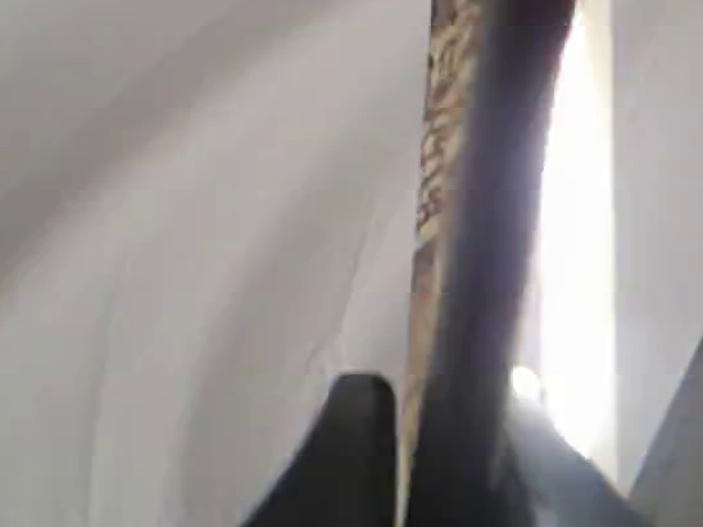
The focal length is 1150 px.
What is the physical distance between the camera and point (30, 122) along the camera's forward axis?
50.92 inches

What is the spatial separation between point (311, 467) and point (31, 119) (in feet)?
4.134

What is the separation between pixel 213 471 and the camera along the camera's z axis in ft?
5.033

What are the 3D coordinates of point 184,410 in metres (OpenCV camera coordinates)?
(-0.210, 0.185, 1.491)

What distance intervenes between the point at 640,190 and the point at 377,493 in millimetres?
1367

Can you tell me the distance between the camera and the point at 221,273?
1419 mm

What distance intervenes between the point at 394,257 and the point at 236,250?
0.193m

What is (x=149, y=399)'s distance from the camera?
1471 millimetres

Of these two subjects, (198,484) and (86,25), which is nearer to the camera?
(86,25)

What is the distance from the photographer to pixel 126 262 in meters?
1.381

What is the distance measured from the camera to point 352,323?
145.4cm

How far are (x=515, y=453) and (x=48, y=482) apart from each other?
58.03 inches

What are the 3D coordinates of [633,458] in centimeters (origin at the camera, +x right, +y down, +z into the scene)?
(38.8, 26.8, 160.3)

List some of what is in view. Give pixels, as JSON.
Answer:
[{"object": "dark strip", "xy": [498, 163]}]

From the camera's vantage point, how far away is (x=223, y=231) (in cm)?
139.6

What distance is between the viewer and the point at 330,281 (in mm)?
1434
